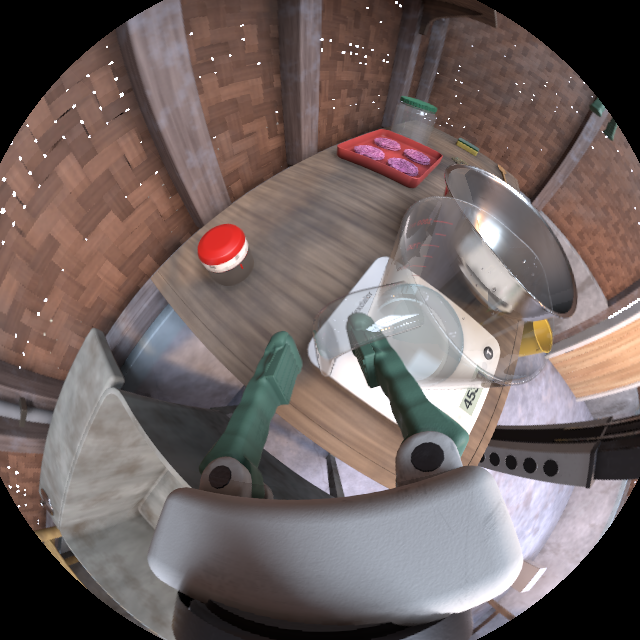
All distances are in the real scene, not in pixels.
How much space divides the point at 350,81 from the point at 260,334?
740mm

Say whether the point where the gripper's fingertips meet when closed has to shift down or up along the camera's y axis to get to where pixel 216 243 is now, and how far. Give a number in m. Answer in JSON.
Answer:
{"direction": "up", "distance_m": 0.101}

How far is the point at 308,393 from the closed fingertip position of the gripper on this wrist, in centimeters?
10.5

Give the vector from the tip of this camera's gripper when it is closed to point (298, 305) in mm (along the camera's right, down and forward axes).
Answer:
(-28, -32, 119)

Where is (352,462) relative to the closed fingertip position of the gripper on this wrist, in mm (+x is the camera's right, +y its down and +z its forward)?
(33, 136, 56)

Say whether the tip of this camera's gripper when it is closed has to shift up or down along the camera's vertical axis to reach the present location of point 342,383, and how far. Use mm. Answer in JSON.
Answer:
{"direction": "down", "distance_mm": 48}

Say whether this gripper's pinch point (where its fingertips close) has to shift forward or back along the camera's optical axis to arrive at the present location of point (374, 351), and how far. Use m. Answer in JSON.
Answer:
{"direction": "back", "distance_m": 0.039}

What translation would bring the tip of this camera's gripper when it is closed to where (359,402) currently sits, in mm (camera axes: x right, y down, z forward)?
(40, 74, 81)

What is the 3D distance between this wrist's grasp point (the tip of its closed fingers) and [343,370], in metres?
0.086

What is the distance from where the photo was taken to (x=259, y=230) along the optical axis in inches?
11.75

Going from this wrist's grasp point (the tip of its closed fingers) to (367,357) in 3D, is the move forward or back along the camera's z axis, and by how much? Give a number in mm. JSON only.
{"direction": "back", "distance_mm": 41}

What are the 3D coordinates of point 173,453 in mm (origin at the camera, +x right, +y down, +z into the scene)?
(-164, 149, 168)

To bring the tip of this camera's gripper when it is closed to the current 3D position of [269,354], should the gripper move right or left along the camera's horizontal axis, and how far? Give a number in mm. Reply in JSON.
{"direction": "left", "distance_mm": 31}

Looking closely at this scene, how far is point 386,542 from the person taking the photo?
22 mm

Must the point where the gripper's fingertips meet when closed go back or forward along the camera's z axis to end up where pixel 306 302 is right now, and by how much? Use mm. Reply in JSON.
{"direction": "forward", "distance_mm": 121}

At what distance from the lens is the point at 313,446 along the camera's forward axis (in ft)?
2.940

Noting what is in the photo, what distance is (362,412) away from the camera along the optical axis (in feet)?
0.695

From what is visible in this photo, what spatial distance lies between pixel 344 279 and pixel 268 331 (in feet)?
0.376

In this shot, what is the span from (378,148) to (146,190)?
53.7 cm

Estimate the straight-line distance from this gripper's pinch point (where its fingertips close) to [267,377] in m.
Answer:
0.046
